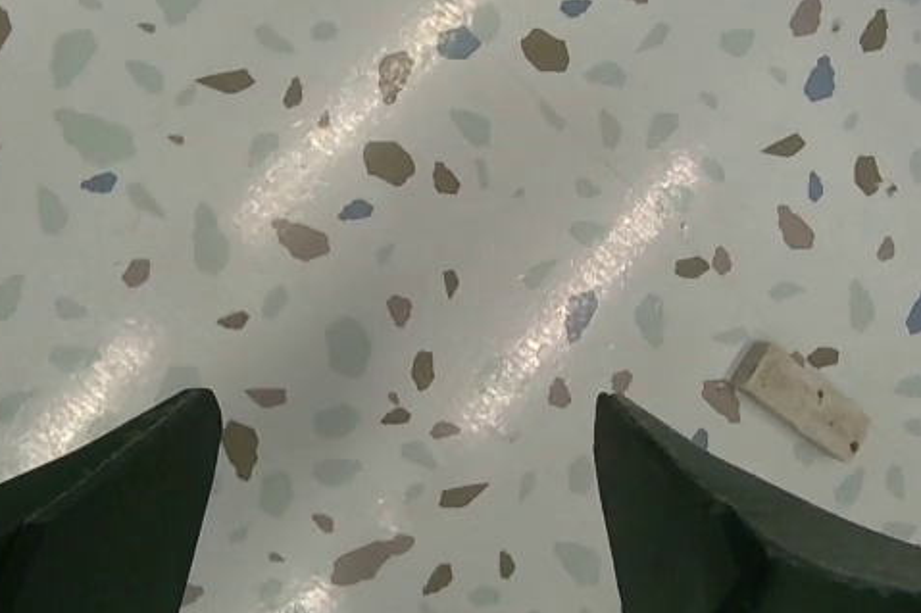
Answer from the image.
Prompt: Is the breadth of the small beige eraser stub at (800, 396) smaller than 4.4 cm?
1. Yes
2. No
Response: 1

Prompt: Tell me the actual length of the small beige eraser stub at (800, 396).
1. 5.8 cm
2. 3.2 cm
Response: 1

